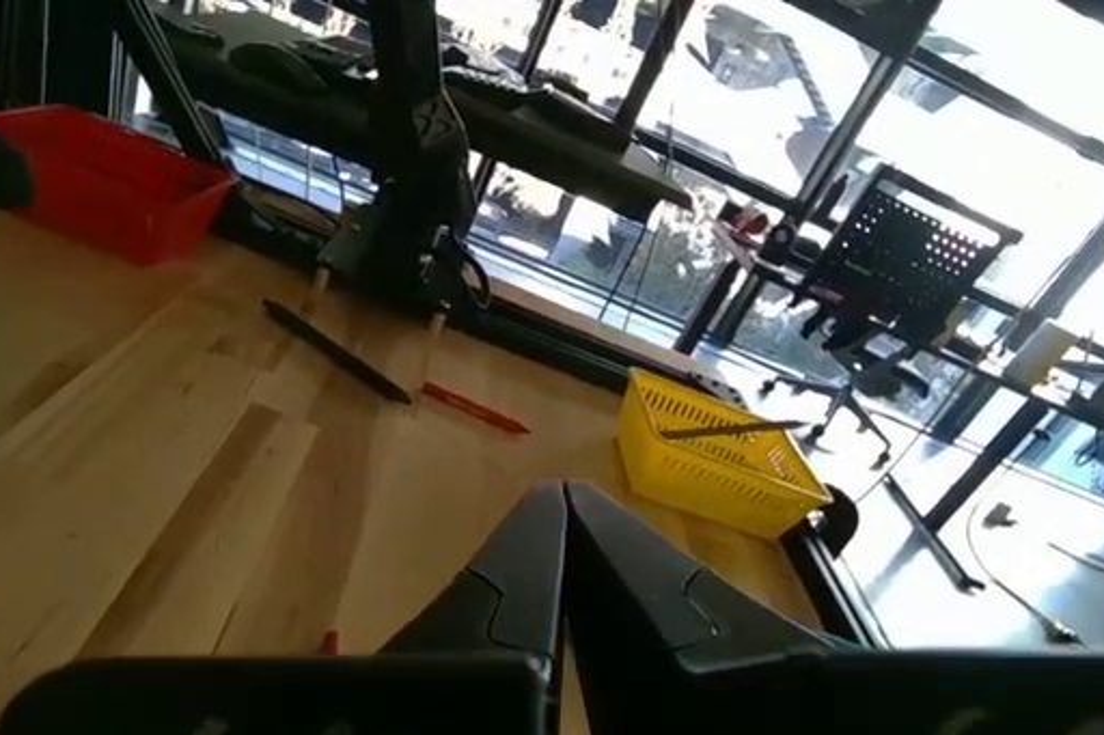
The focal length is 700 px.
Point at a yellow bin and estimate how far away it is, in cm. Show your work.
Location: (736, 477)
Endpoints: (619, 424), (827, 503)
Apparent size = √((827 - 619)² + (503 - 424)²) = 222 px
Actual size ≈ 16.1 cm
Distance = focal length × actual size / apparent size = 700 × 16.1 / 222 = 50.8 cm
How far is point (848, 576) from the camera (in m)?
0.51
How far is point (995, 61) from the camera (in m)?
3.25
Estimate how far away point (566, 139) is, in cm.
99.5
